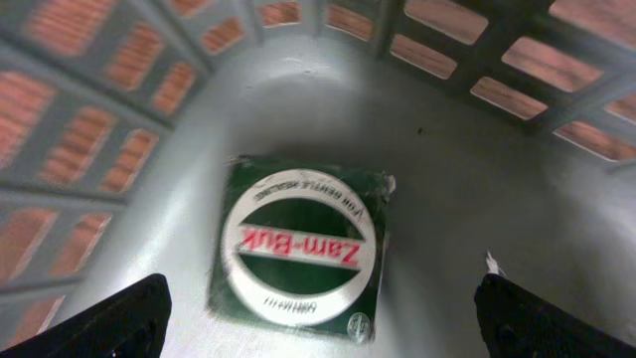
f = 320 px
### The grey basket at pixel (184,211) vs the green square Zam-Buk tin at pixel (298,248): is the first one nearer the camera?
Nope

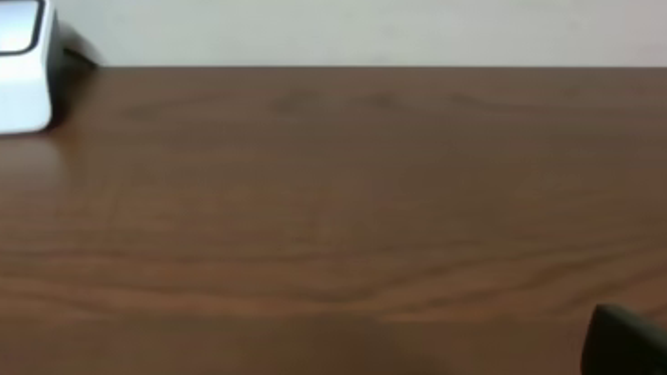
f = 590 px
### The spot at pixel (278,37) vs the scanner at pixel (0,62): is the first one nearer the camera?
Nope

